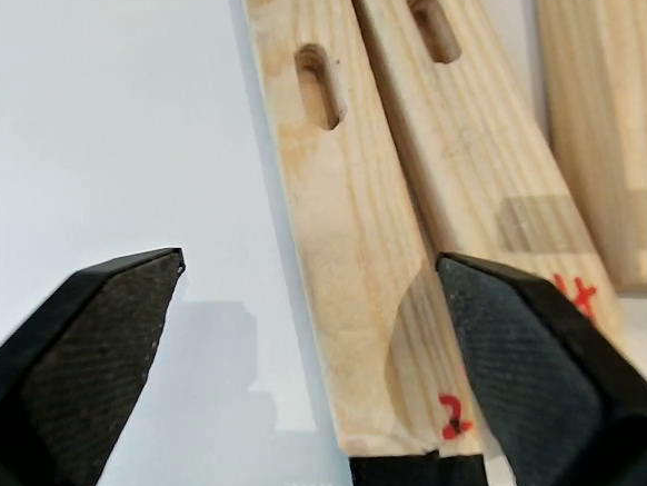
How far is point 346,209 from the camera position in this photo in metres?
0.110

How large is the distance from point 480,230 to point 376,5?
0.305 ft

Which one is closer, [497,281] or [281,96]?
[497,281]

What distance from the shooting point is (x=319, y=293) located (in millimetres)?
104

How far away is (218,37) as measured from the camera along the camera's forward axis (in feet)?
0.479

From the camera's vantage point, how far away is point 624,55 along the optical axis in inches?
4.60

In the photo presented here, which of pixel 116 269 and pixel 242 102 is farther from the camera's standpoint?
pixel 242 102

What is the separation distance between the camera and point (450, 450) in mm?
91

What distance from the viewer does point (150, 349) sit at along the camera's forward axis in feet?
0.267

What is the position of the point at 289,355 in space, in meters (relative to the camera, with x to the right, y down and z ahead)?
(-0.012, 0.039, 0.116)

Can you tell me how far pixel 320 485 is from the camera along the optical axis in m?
0.106

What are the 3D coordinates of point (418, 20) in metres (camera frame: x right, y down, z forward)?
(0.037, -0.087, 0.136)

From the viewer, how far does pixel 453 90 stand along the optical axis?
4.79 inches

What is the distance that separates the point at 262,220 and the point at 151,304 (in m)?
0.054

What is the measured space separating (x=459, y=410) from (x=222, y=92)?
14.1cm

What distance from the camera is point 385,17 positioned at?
0.129 m

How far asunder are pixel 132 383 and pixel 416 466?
7.6 centimetres

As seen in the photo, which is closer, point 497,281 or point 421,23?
point 497,281

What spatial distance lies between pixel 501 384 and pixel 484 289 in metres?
0.019

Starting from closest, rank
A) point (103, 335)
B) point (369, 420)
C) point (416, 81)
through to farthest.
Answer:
point (103, 335)
point (369, 420)
point (416, 81)

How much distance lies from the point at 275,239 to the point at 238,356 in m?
0.043

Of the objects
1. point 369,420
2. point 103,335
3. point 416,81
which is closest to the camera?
point 103,335

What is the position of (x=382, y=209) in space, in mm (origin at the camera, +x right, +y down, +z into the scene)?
(19, -11, 109)
